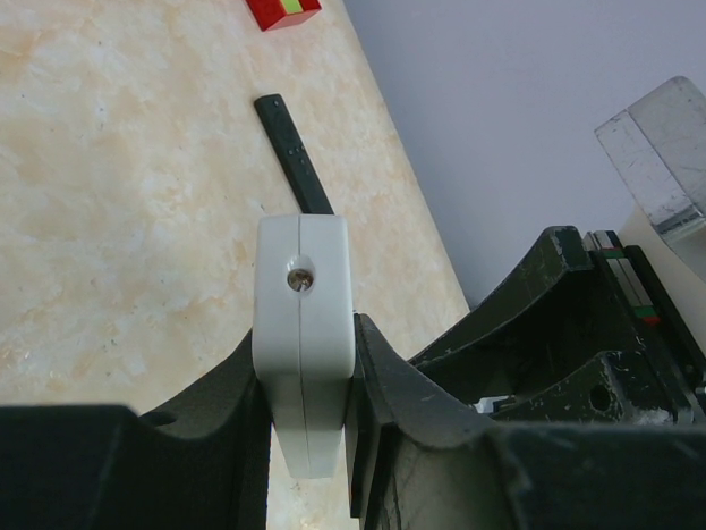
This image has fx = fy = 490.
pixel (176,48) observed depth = 40.1 cm
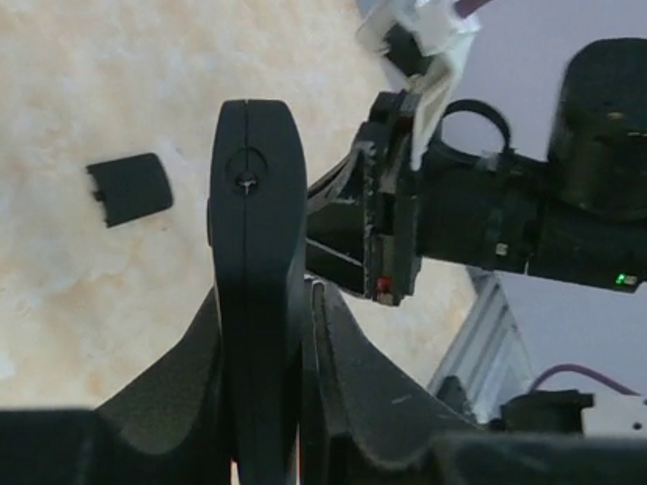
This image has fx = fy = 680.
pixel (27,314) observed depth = 33.2 cm
